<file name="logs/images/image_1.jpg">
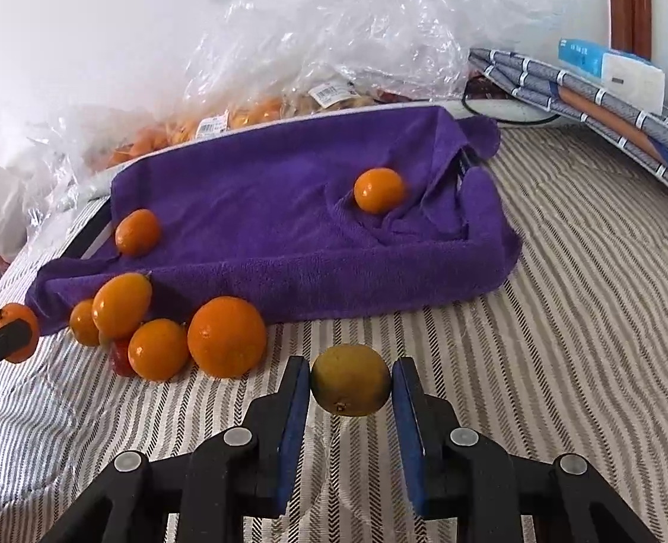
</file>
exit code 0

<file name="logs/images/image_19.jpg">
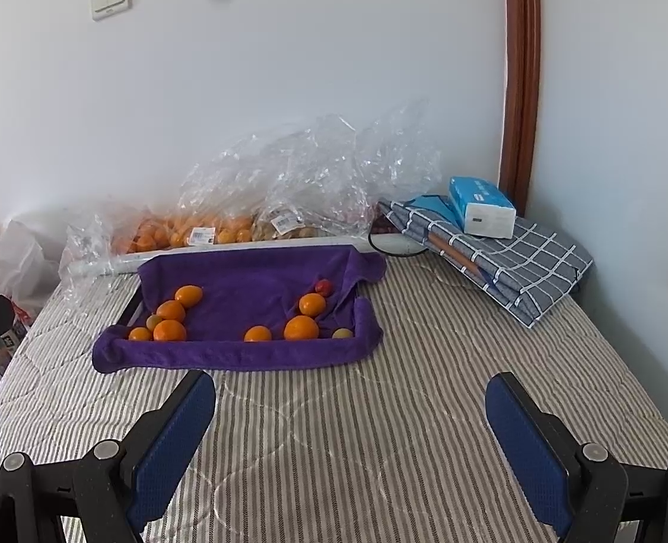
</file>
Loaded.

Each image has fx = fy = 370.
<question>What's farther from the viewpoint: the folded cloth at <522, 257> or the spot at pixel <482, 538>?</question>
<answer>The folded cloth at <522, 257></answer>
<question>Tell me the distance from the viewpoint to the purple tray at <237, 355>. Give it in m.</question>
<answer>0.399 m</answer>
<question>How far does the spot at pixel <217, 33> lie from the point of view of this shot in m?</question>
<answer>0.542 m</answer>
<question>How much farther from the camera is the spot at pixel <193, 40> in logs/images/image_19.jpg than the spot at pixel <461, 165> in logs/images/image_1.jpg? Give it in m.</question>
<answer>0.307 m</answer>
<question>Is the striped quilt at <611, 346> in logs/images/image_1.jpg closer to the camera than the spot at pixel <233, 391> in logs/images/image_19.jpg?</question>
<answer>Yes</answer>
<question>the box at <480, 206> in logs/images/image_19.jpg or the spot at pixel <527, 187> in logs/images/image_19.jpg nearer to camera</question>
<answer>The box at <480, 206> in logs/images/image_19.jpg</answer>
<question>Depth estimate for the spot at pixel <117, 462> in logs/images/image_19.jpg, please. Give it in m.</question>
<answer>0.069 m</answer>
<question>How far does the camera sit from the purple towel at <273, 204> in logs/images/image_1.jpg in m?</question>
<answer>0.285 m</answer>
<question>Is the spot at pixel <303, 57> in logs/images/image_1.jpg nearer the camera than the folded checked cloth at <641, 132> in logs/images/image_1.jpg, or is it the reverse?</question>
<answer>The folded checked cloth at <641, 132> in logs/images/image_1.jpg</answer>
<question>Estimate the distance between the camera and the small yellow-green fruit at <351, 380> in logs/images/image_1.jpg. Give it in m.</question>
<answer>0.105 m</answer>
